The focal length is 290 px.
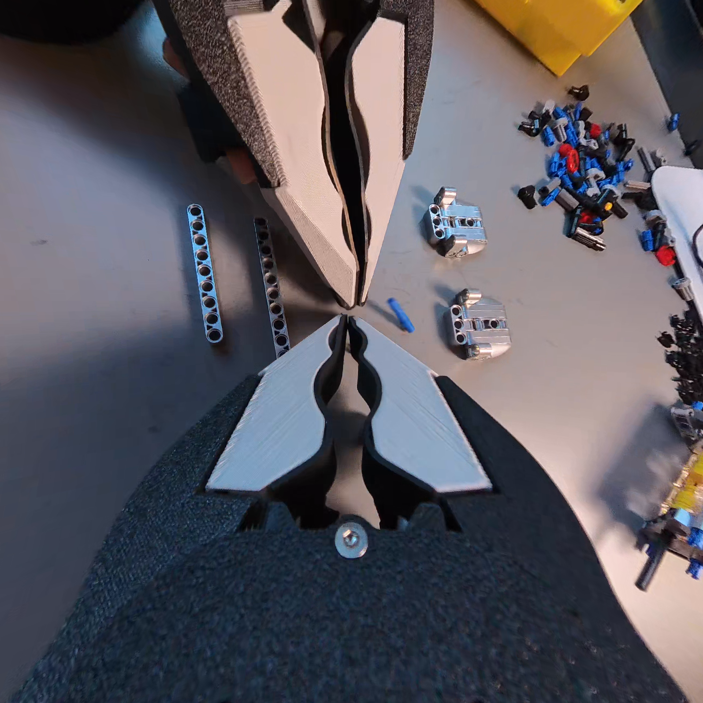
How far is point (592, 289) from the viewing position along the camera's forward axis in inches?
8.21

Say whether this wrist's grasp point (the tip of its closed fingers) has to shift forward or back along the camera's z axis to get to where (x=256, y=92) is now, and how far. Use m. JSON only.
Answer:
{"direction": "back", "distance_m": 0.065}

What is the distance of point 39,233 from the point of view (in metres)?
0.13

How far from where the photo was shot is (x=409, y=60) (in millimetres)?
109

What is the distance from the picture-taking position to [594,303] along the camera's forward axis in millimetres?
206

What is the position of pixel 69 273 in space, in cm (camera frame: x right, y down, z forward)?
(-12.7, -3.5, 13.3)

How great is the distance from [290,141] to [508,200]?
0.17 meters

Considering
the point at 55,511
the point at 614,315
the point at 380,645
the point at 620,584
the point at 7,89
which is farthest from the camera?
the point at 614,315

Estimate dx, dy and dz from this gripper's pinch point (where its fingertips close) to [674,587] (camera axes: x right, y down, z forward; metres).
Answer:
(0.189, 0.152, 0.019)

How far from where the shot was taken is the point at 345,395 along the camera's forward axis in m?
0.15

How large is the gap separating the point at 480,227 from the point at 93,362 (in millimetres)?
219

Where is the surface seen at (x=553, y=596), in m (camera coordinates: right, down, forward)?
(0.031, 0.038, 0.045)

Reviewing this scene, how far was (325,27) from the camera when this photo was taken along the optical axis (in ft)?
0.34

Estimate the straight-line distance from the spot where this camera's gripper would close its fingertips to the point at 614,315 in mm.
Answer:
194

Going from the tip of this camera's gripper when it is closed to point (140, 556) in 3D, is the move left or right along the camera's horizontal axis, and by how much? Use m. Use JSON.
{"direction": "left", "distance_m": 0.038}

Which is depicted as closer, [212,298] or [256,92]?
[256,92]

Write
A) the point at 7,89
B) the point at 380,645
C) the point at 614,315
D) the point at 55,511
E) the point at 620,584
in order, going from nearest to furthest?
the point at 380,645 < the point at 55,511 < the point at 7,89 < the point at 620,584 < the point at 614,315

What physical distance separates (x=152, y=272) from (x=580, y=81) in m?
0.38

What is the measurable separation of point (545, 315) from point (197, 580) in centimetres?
21.9

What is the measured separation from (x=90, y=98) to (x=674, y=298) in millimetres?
400

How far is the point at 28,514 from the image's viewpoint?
112mm

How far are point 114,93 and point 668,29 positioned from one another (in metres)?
0.54

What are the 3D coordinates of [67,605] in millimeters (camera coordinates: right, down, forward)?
(-105, 94, 109)

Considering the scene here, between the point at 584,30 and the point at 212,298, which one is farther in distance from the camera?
the point at 584,30

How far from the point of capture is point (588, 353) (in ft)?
0.64

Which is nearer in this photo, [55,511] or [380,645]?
[380,645]

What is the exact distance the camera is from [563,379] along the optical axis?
0.609 ft
